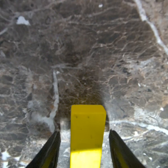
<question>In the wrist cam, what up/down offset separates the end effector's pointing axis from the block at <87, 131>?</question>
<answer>Up 0.7 in.</answer>
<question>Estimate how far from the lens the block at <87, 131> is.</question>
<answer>Approx. 3.1 in.</answer>
